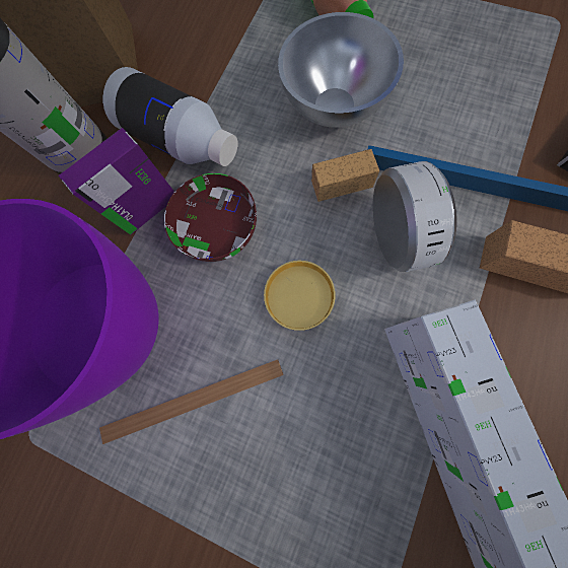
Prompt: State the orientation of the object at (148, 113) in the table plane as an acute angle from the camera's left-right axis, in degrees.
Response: 31°

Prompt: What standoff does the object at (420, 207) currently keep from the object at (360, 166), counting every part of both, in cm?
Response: 1.5cm

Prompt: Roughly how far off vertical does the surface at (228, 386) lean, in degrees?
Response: 90°

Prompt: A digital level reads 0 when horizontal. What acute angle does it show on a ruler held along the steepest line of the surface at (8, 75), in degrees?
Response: 90°

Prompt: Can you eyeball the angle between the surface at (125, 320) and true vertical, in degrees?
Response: 3°

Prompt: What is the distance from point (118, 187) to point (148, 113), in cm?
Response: 7.9cm

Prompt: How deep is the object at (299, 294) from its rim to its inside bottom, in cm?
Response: 1.0cm

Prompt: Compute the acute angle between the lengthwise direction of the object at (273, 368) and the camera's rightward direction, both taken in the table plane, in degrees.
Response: 20°

